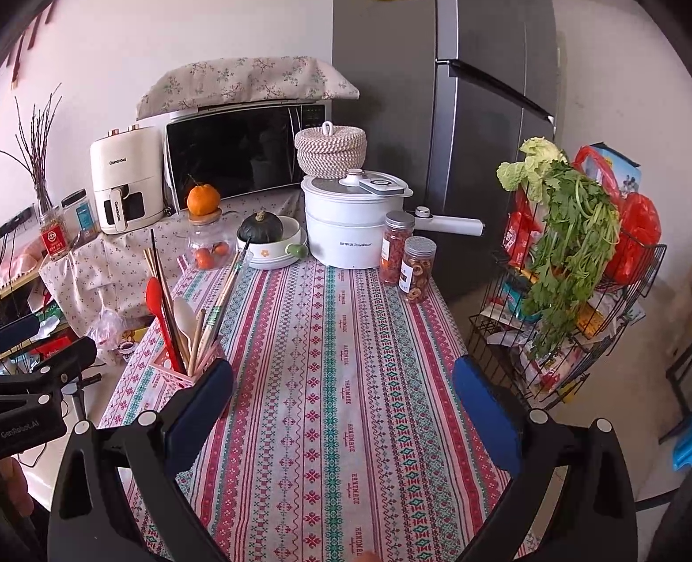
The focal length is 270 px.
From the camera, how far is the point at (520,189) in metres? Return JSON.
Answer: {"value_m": 0.414}
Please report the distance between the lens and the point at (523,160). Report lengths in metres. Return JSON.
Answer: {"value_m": 0.803}
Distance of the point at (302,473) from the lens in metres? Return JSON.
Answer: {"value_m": 0.260}
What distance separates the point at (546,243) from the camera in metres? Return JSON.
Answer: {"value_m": 0.274}
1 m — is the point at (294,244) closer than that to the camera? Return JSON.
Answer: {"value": true}
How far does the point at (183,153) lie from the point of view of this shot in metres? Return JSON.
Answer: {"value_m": 0.543}
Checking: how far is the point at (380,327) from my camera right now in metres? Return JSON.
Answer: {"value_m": 0.472}
